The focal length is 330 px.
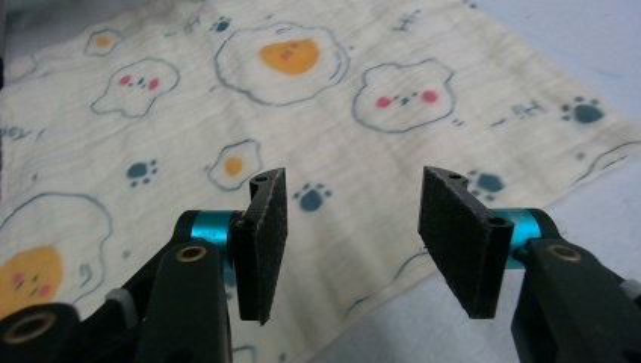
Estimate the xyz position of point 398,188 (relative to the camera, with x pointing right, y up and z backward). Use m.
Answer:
(0.035, -0.003, -0.147)

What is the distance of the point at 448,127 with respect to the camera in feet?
0.527

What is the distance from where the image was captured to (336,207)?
0.147 meters

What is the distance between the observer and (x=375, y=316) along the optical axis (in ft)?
0.398

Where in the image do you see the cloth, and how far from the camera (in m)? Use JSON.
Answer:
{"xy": [229, 114], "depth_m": 0.188}

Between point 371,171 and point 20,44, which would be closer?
point 371,171

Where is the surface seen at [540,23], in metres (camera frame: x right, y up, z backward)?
(0.128, 0.092, -0.189)

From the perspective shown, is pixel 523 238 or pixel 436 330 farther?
pixel 436 330

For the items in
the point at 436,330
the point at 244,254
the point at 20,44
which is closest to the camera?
the point at 244,254

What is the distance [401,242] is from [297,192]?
0.171 feet

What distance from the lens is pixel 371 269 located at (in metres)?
0.131

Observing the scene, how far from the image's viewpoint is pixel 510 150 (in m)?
0.149

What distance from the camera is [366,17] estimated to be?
0.707ft

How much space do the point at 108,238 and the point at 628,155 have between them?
0.237 meters

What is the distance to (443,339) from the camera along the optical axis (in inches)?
4.50

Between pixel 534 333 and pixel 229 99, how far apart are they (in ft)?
0.592

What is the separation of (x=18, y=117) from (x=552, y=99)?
1.042 ft

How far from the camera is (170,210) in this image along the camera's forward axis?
0.523 ft
